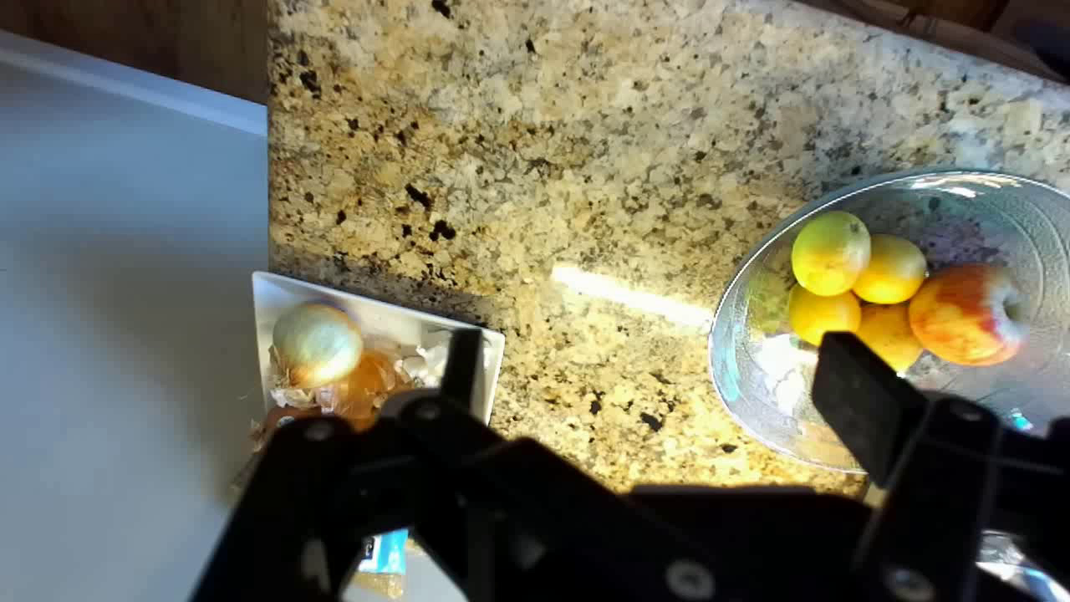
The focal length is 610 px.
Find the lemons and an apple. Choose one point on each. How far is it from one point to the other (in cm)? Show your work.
Lemons: pixel (891, 269), depth ≈ 49.4 cm
Apple: pixel (964, 318), depth ≈ 46.7 cm
Difference across the image ≈ 5.5 cm
Depth difference = 49.4 − 46.7 = 2.7 cm
Straight-line distance = √(difference across the image² + depth difference²) = √(5.5² + 2.7²) = 6.1 cm
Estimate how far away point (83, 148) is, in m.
1.259
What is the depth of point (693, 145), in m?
0.521
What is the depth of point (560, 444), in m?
0.744
